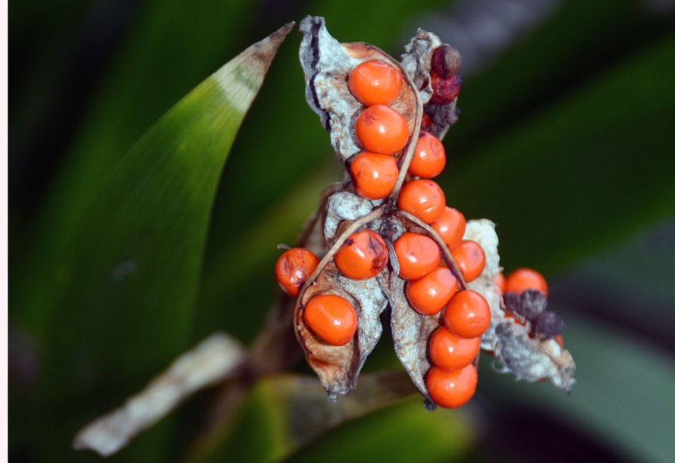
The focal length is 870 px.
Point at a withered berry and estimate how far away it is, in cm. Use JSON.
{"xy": [362, 255], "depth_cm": 11.9}
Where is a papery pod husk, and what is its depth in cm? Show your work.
Location: (390, 225)
Edges: (321, 19), (430, 401)
Span in the image = √((430 - 321)² + (401 - 19)²) = 397 px
Physical span ≈ 5.8 cm
Depth = focal length · physical span / span in the image = 870 · 5.8 / 397 = 12.7 cm
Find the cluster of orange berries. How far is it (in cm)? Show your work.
Location: (409, 245)
Edges: (370, 60), (437, 402)
Span in the image = √((437 - 370)² + (402 - 60)²) = 349 px
Physical span ≈ 4.9 cm
Depth = focal length · physical span / span in the image = 870 · 4.9 / 349 = 12.2 cm
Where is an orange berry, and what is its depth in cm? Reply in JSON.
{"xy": [331, 318], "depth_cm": 12.2}
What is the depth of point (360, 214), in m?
0.124
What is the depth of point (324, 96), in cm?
12.6
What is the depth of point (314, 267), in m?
0.125
